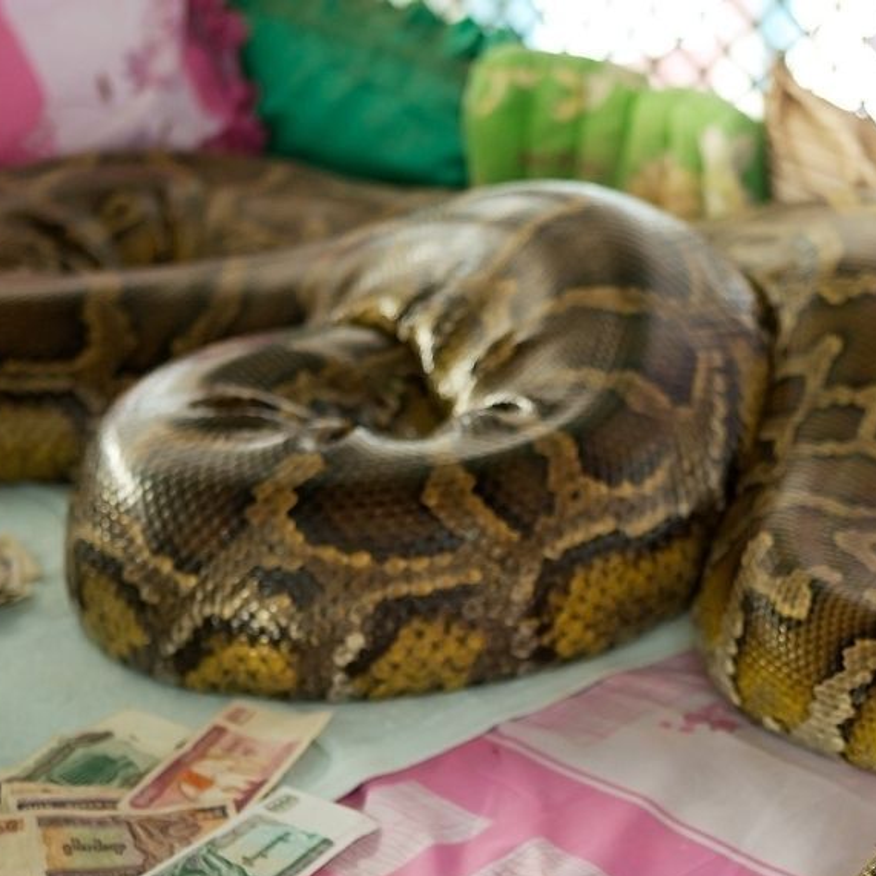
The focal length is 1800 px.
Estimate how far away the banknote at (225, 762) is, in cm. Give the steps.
Opposite edges: (120, 807), (329, 714)
Actual size ≈ 39.3 cm
Apparent size = √((329 - 120)² + (807 - 714)²) = 229 px
Depth = focal length · actual size / apparent size = 1800 · 39.3 / 229 = 308.9 cm
